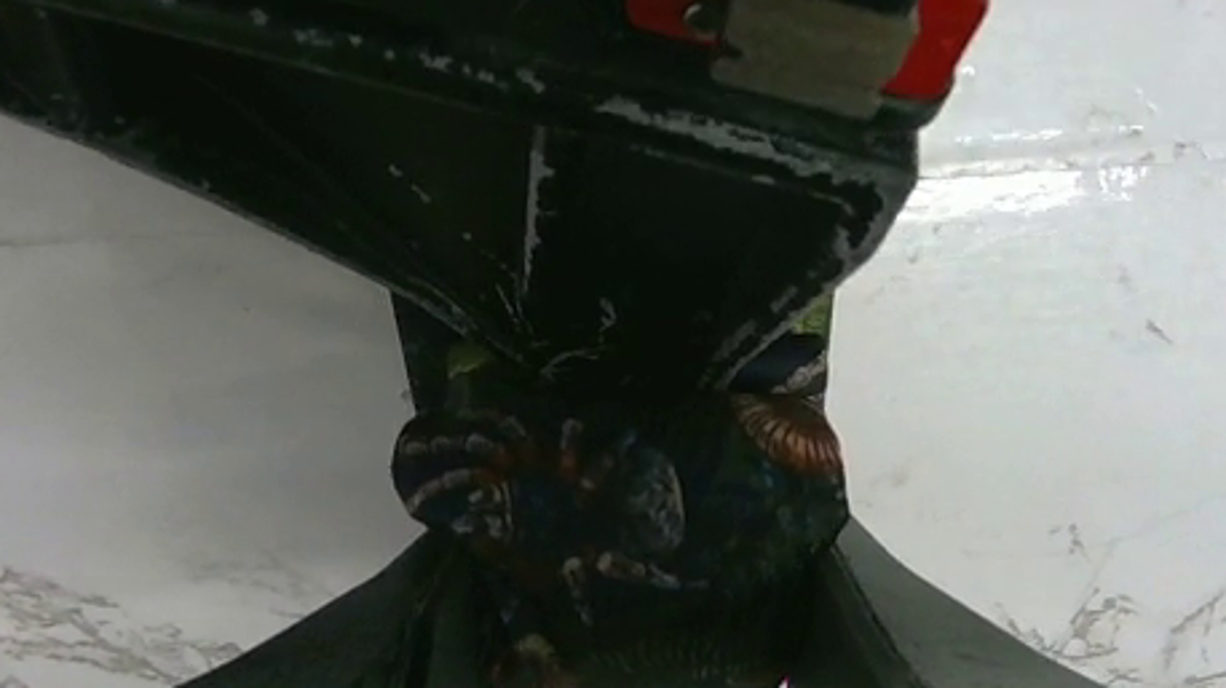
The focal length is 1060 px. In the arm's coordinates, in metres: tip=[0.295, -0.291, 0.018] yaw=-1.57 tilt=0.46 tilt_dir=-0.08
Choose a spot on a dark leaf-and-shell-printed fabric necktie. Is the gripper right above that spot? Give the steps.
Dark leaf-and-shell-printed fabric necktie: pixel (643, 542)
Where the gripper would land: (644, 498)
Error right in the picture ~ -0.001 m
Error up in the picture ~ 0.021 m, ignoring height (the point only appears below the landing spot because of the viewpoint)
Picture right, in the arm's axes = (cos(yaw), sin(yaw)) = (cos(-1.57), sin(-1.57)) = (0.001, -1.000)
Picture up, in the arm's axes = (-sin(yaw), cos(yaw)) = (1.000, 0.001)
Move = error right * picture right + error up * picture up = -0.001 * (0.001, -1.000) + 0.021 * (1.000, 0.001) = (0.021, 0.001) m
New position = tip + move = (0.295, -0.291) + (0.021, 0.001) = (0.316, -0.290) m
Length of the move = sqrt(0.021**2 + 0.001**2) = 0.021 m
Lined up (within 0.02 m)? 0.021 >= 0.02, so no
